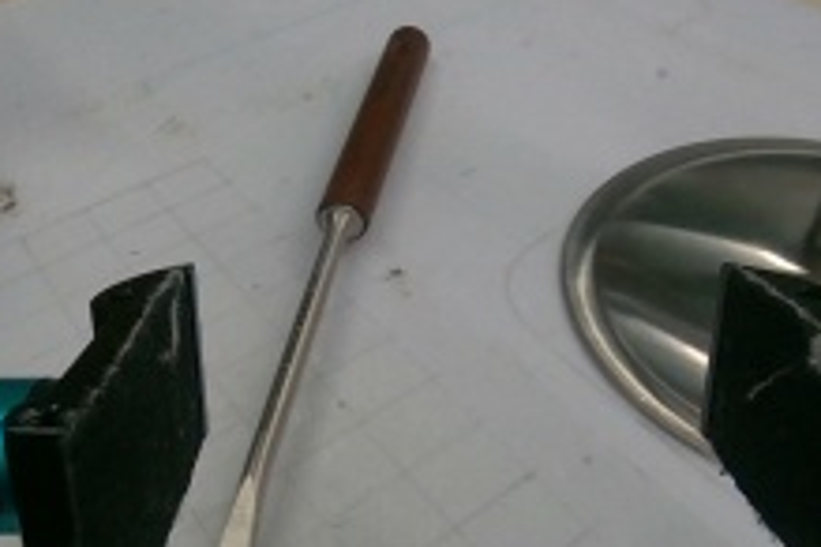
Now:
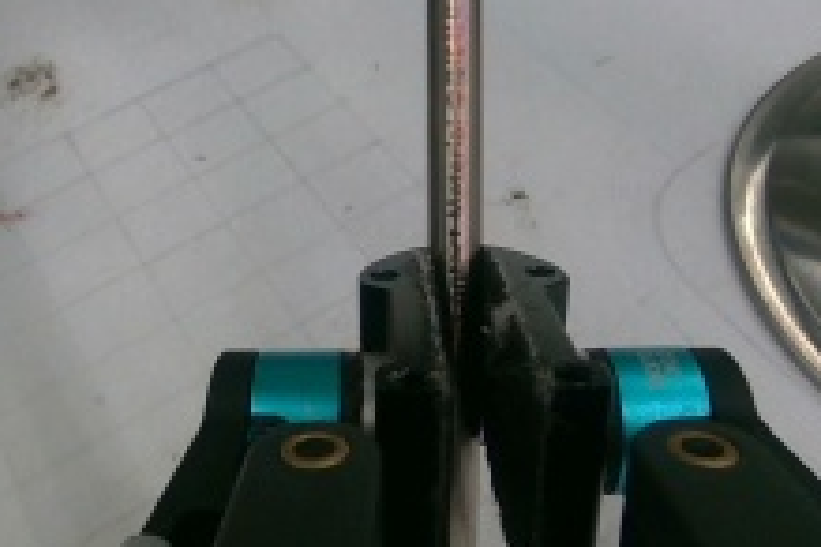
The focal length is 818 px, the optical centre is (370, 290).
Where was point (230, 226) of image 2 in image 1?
hidden
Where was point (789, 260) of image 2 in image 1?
[609, 312]
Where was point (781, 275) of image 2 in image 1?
[605, 323]
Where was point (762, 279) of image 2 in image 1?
[591, 326]
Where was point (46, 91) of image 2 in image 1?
[6, 206]
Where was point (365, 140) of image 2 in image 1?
[273, 235]
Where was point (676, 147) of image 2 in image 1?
[524, 233]
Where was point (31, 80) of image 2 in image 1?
out of view
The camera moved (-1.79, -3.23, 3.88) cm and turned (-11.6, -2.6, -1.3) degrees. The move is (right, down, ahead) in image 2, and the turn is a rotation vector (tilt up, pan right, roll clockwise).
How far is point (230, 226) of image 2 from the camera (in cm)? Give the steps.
Same point in image 1: hidden, so can't triangulate
Estimated depth ≈ 21.5 cm
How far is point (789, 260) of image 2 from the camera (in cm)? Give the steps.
Same point in image 1: (609, 312)
Lens distortion: small
Without the rotation = (609, 312) rotated by (11.6, 2.6, 1.3) degrees = (655, 150)
Parallax in x = 655 - 789 = -134 px
Pixels from centre = 655 - 370 = 285 px
Depth = (focal length * move right - pixels from centre * move ahead) / parallax = (818 * (-1.79) - 285 * 3.88) / (-134) = (-1464.22 - 1105.8) / (-134) = -2570.02 / (-134) = 19.2 cm
